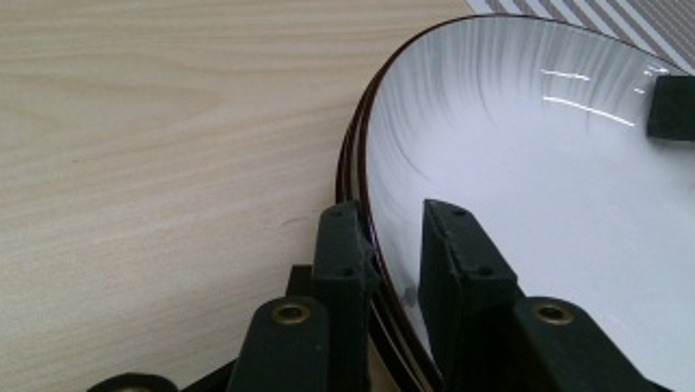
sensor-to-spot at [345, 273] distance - 78 millimetres.
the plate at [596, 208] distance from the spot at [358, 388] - 145 millimetres.
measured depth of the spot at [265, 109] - 188 millimetres.
